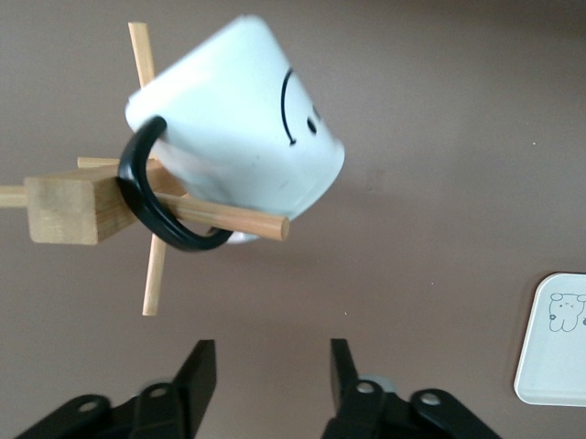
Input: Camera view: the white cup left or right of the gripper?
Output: left
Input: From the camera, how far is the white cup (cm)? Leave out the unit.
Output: 15.5
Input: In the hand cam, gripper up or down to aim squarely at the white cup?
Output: up
